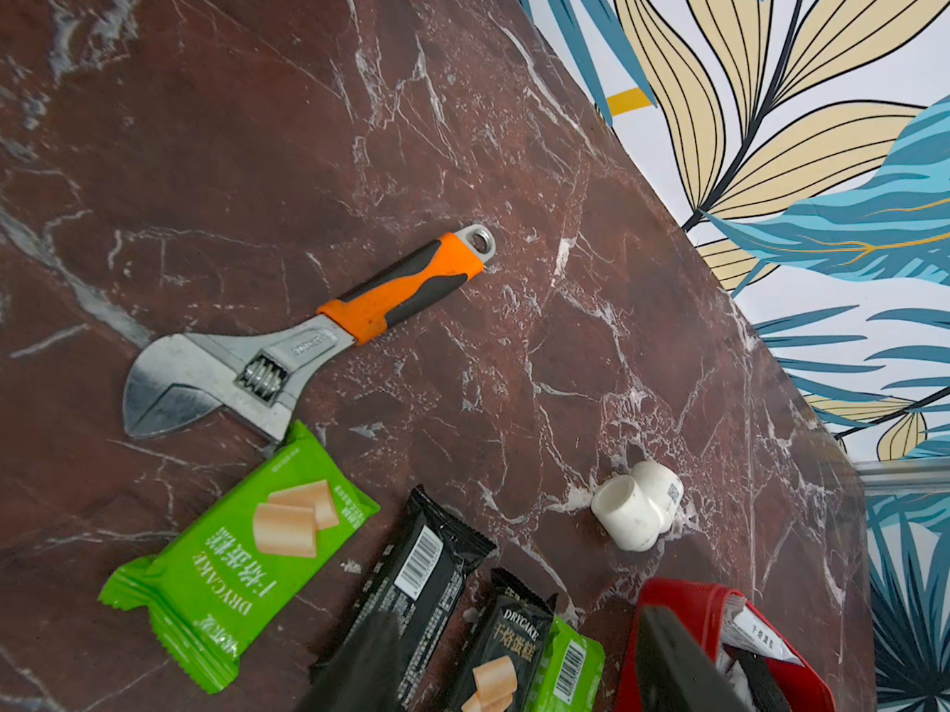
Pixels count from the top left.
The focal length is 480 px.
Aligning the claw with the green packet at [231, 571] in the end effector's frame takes 0.104 m to the left and 0.055 m down.
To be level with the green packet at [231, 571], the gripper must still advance 0.060 m.
